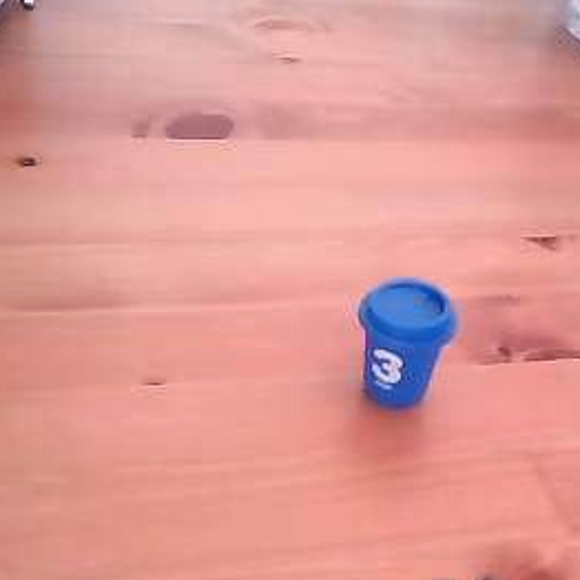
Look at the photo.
Please, the length of the dark blue capsule? Round it.

I'd put the dark blue capsule at 5 cm.

I'd like to know the width of the dark blue capsule. Round it.

Just about 3 cm.

What depth would a depth sensor at the camera report for the reddish-brown table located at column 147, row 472? Round it.

Maybe 32 cm.

